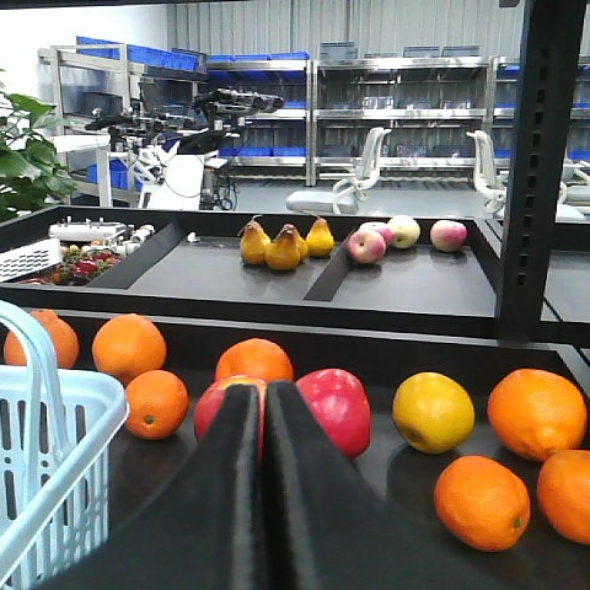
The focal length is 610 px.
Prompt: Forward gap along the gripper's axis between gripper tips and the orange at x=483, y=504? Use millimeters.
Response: 283 millimeters

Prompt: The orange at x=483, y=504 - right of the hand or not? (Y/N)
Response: Y

